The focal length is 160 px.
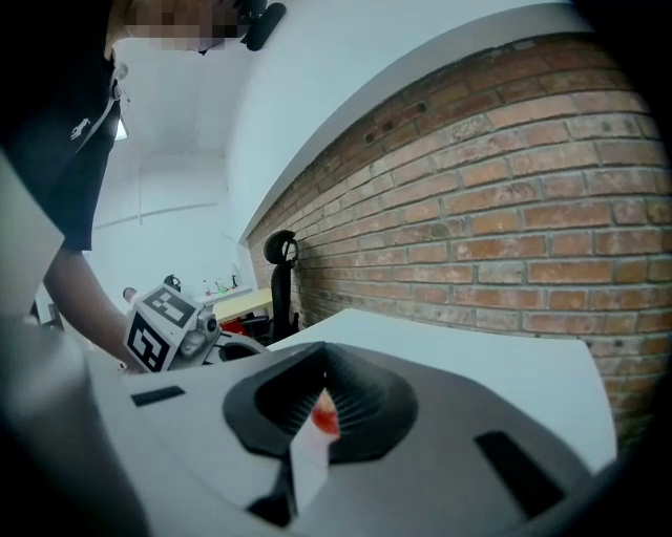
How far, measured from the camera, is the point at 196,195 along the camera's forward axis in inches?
63.66

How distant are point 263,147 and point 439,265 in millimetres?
1003

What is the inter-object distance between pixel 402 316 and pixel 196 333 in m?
0.515

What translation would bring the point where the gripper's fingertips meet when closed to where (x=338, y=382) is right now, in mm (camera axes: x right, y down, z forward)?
(10, 20, -18)

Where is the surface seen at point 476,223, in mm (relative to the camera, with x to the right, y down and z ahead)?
(315, -98, 277)

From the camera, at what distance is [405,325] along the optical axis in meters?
0.440

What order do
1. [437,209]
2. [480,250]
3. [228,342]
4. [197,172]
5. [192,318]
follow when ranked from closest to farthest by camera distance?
[192,318] → [228,342] → [480,250] → [437,209] → [197,172]

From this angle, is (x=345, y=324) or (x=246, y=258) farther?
(x=246, y=258)

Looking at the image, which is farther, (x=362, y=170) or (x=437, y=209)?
(x=362, y=170)

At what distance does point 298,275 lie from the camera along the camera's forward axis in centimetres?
95.6

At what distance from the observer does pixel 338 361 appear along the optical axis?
92 millimetres

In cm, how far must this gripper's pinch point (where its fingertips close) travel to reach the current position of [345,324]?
45.4

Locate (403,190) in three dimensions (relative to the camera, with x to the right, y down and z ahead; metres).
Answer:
(0.190, -0.213, 0.389)

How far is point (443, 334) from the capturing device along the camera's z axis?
34.9 cm

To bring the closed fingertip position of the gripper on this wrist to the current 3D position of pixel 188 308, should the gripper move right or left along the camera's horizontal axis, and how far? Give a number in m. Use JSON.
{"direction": "left", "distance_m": 0.168}

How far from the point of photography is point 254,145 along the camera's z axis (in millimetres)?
806

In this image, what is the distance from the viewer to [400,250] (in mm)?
442

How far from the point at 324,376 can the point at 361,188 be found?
528mm

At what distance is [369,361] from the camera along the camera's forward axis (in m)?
0.079

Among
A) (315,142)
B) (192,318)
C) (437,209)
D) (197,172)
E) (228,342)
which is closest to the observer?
(192,318)

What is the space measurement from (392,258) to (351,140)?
1.412 ft

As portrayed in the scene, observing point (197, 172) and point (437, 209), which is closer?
point (437, 209)

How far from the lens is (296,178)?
75.7 cm

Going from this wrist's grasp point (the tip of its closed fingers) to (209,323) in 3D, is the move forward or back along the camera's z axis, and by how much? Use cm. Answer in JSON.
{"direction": "forward", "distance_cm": 5.3}

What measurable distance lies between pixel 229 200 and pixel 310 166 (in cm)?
183.3

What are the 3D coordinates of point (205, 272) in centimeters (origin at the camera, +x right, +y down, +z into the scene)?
(-158.4, 4.9, 165.0)

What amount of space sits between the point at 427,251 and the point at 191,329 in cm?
48.8
